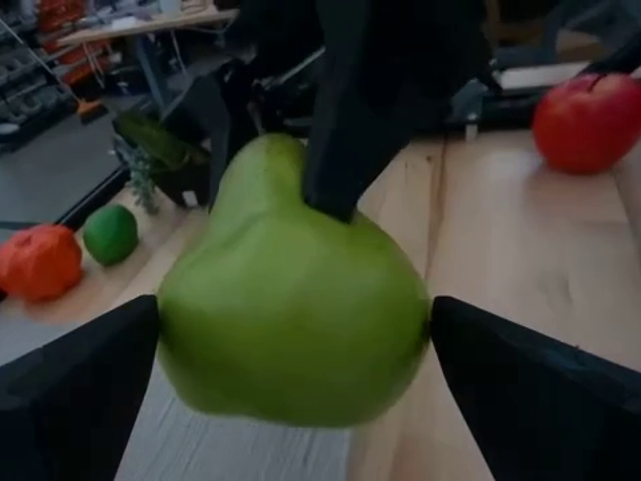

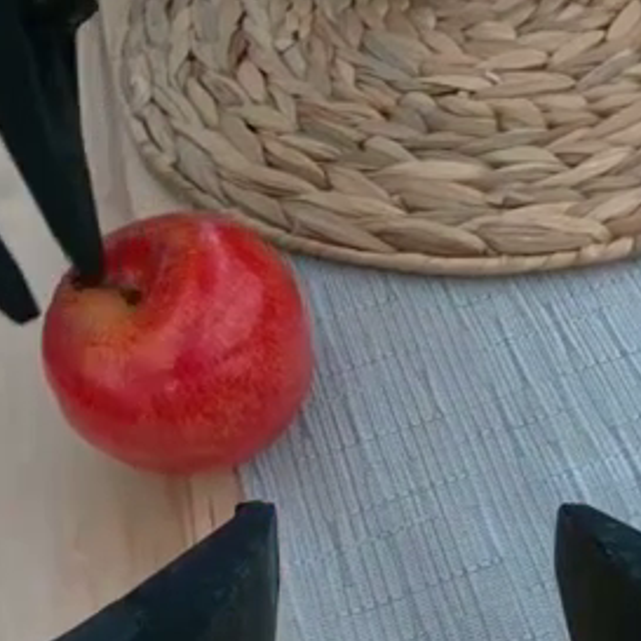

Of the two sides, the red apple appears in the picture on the left.
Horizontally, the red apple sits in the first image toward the right.
